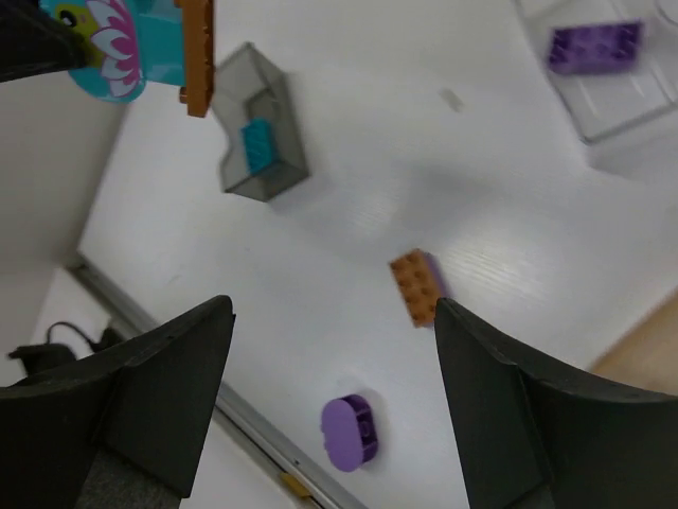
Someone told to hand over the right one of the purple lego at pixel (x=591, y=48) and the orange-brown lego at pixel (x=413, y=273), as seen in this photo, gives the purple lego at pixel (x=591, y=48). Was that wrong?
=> no
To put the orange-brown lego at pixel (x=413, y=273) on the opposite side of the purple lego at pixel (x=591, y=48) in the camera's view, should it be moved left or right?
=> right
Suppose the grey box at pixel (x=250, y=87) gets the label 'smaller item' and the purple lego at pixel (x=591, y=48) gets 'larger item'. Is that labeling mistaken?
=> yes
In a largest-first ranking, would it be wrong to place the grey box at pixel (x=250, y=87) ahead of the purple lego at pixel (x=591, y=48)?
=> no
